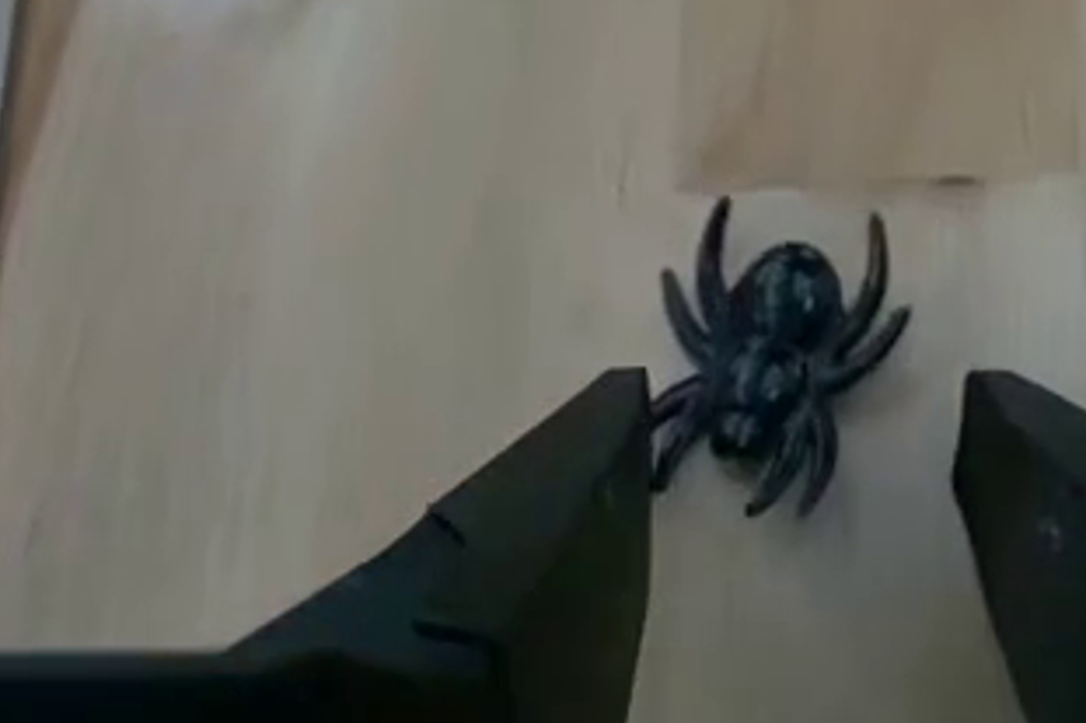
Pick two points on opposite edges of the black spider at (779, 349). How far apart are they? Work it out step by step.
Real span ≈ 2.8 cm
Edges: (760, 516), (792, 242)
Span in the image = sqrt((792 - 760)^2 + (516 - 242)^2) = 276 px
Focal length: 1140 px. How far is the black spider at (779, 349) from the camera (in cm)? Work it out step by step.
Distance from the camera = focal length * real span / span in the image = 1140 * 2.8 / 276 = 11.6 cm
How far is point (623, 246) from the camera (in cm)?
12.5
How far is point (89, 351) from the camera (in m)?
0.13
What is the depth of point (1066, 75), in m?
0.12
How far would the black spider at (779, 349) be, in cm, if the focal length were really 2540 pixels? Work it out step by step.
Distance from the camera = focal length * real span / span in the image = 2540 * 2.8 / 276 = 25.8 cm
